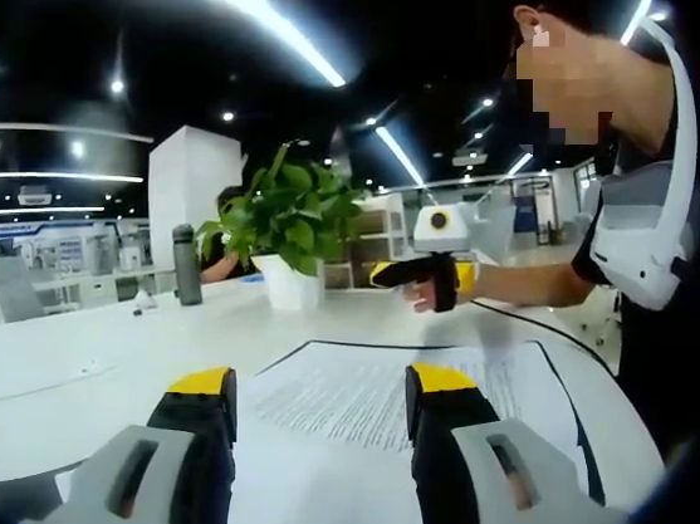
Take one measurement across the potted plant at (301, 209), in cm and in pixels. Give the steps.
Real span ≈ 26.7 cm
Endpoints: (258, 266), (332, 171)
Apparent span = √((332 - 258)² + (266 - 171)²) = 120 px
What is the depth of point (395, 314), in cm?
45.5
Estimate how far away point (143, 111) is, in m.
2.618
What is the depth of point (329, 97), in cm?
314.4
